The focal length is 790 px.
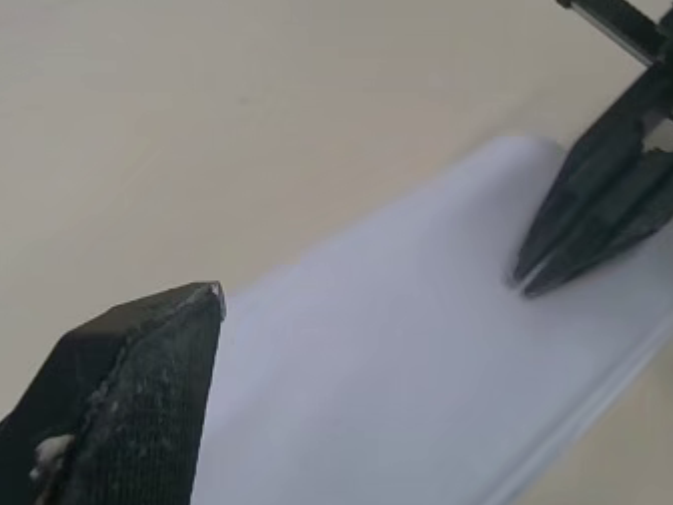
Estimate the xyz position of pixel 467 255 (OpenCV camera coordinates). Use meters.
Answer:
(0.042, 0.001, 0.253)

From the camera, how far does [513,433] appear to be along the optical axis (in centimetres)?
21.6

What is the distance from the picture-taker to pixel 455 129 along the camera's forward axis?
311 mm

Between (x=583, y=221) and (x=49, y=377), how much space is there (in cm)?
19.4

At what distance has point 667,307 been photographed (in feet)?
0.828

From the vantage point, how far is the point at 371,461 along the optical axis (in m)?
0.207

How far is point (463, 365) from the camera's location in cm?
22.8

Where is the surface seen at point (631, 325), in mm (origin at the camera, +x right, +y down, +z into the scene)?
(93, 23, 243)

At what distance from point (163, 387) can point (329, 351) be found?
14.6 cm

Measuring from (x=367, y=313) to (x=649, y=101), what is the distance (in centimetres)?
10.3

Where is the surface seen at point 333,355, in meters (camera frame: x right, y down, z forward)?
(0.000, 0.029, 0.227)

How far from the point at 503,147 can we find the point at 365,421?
13.4cm

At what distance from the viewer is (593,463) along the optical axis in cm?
21.7

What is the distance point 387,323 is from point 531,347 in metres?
0.044

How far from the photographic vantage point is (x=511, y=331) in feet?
0.777

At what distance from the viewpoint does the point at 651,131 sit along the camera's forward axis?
0.229 m

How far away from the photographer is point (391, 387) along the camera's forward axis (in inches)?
8.72
